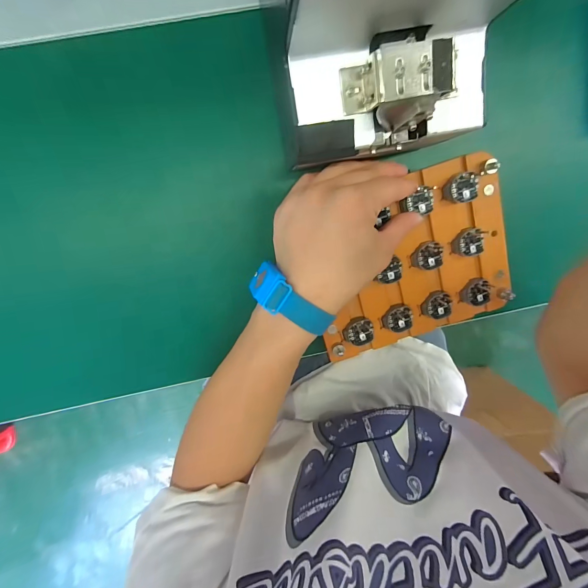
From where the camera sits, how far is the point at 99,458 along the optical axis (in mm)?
1128

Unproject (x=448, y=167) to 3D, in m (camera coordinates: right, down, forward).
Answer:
(0.135, -0.111, 0.273)

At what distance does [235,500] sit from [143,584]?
0.085 m

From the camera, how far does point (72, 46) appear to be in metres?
0.472

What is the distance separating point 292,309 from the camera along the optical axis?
226 millimetres

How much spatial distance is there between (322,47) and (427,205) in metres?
0.152

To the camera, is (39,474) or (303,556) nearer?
(303,556)

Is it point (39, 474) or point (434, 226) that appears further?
point (39, 474)

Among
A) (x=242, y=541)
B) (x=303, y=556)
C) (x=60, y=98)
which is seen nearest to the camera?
(x=303, y=556)

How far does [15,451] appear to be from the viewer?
1102 millimetres

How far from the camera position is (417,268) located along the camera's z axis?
0.291 meters

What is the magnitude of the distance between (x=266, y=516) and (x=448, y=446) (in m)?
0.161

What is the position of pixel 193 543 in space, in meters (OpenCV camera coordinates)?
(-0.078, 0.195, 0.244)

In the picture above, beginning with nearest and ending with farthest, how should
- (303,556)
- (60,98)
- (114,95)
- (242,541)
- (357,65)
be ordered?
(357,65) → (303,556) → (242,541) → (60,98) → (114,95)

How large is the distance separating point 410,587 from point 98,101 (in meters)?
0.723

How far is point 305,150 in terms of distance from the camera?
0.194 metres

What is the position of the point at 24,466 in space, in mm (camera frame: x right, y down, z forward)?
(-968, 621, 1123)

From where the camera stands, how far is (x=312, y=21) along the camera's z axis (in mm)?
173

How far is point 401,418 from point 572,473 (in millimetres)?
119

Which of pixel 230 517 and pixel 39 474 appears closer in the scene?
pixel 230 517

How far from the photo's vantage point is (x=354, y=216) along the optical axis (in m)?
0.208

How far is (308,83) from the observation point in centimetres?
18.6

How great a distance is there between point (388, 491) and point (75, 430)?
1208 millimetres
